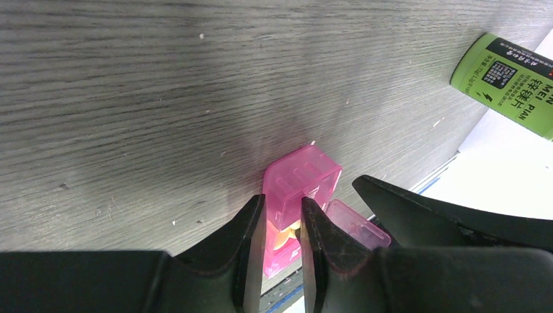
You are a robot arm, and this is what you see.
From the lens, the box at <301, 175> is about 14 centimetres away.
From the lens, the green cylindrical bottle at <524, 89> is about 22 centimetres away.
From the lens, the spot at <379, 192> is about 18 centimetres away.
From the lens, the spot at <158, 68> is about 8 centimetres away.
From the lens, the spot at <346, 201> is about 29 centimetres away.
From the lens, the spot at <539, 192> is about 55 centimetres away.
